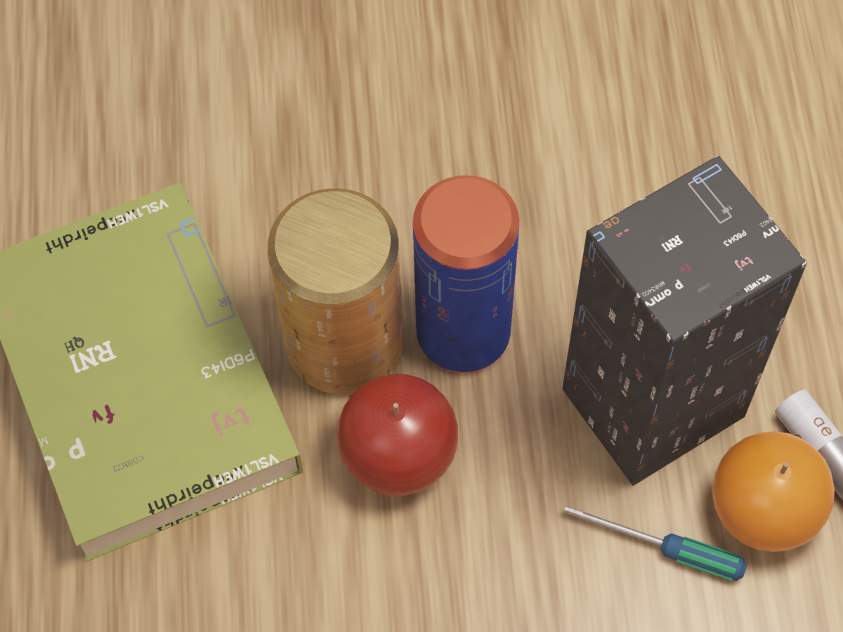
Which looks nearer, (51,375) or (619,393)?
(619,393)

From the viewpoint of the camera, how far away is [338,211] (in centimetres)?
88.5

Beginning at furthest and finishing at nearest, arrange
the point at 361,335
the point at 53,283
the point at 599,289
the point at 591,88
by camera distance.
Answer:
the point at 591,88, the point at 53,283, the point at 361,335, the point at 599,289

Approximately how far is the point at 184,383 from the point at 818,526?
34.3cm

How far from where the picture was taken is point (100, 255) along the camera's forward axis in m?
0.982

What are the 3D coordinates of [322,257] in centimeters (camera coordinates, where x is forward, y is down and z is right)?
(87.3, -2.9, -4.9)

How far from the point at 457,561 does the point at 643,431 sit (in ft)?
0.416

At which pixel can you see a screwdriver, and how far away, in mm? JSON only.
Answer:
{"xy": [681, 549], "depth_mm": 919}

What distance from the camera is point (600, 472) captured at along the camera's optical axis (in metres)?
0.952

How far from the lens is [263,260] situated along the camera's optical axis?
1.011 metres

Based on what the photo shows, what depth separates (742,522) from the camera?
0.896 m

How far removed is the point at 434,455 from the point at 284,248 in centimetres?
13.3

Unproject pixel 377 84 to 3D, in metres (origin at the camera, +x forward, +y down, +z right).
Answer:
(1.062, -0.140, -0.027)

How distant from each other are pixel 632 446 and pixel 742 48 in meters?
0.294

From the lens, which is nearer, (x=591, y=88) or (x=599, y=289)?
(x=599, y=289)

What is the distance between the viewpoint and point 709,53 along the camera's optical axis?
1.069m

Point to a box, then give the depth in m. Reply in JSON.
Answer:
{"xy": [677, 317], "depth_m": 0.787}

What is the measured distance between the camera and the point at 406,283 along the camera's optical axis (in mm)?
1003

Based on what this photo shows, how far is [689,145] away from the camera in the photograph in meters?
1.041
